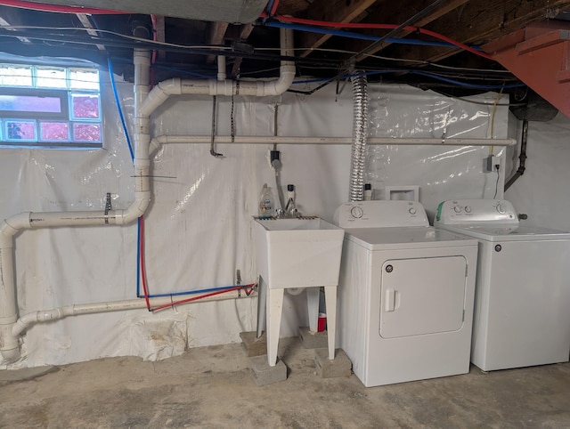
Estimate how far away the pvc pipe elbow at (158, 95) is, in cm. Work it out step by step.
Opposite edges: (135, 114), (180, 80)
True size ≈ 34.6 cm
Apparent size = √((180 - 135)² + (114 - 80)²) = 56 px
Focal length ≈ 390 px
Depth = focal length × true size / apparent size = 390 × 34.6 / 56 = 241.0 cm
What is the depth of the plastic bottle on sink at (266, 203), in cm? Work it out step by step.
Opposite edges: (266, 183), (265, 218)
True size ≈ 25.3 cm
Apparent size = √((266 - 265)² + (218 - 183)²) = 35 px
Depth = focal length × true size / apparent size = 390 × 25.3 / 35 = 281.9 cm
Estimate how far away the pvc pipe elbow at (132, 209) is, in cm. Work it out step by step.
Opposite edges: (150, 191), (117, 225)
True size ≈ 30.9 cm
Apparent size = √((150 - 117)² + (225 - 191)²) = 47 px
Depth = focal length × true size / apparent size = 390 × 30.9 / 47 = 256.4 cm
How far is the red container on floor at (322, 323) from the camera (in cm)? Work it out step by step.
Opposite edges: (322, 312), (321, 332)
True size ≈ 14.6 cm
Apparent size = √((322 - 321)² + (332 - 312)²) = 20 px
Depth = focal length × true size / apparent size = 390 × 14.6 / 20 = 284.7 cm
